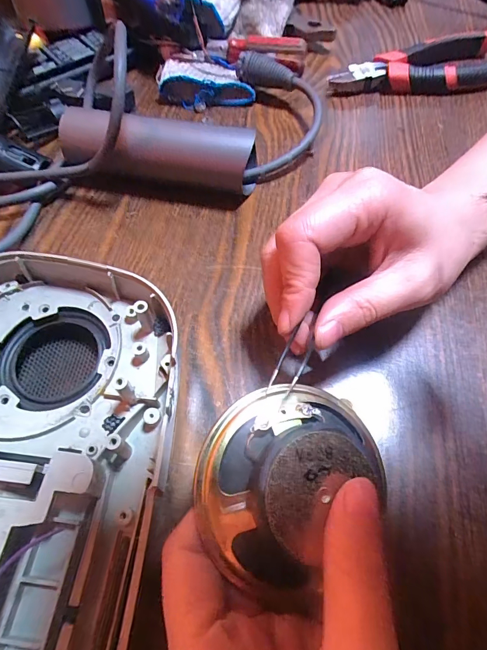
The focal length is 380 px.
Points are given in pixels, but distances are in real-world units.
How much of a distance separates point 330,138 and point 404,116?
0.069 m

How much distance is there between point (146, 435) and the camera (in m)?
0.163

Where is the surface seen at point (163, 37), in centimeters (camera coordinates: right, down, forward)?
(-6.7, -24.0, 31.5)

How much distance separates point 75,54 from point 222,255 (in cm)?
25.0

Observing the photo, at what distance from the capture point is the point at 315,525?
0.116 meters

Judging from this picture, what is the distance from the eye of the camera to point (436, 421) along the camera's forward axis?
0.180 metres

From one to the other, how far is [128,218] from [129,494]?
0.170 meters

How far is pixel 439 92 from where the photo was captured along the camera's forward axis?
0.313 m

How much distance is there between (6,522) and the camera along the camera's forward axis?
5.11 inches

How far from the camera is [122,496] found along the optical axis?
153mm

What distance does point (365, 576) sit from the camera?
0.102 m

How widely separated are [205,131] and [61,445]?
0.195 m

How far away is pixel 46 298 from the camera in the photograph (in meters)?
0.187

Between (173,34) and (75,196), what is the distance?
0.549 ft

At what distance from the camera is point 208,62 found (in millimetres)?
311

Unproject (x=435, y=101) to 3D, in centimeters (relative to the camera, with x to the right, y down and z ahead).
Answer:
(16.0, -18.5, 31.2)

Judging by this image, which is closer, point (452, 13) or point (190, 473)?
point (190, 473)

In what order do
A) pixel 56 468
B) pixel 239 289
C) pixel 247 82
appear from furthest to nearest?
pixel 247 82 → pixel 239 289 → pixel 56 468

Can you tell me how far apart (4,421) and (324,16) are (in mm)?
482

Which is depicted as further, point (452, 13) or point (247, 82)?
point (452, 13)

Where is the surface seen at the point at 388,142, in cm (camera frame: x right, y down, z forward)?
(10.8, -13.6, 28.2)

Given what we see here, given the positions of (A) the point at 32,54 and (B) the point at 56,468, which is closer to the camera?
(B) the point at 56,468

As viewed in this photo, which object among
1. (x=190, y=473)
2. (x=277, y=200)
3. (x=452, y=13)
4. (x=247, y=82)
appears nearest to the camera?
(x=190, y=473)
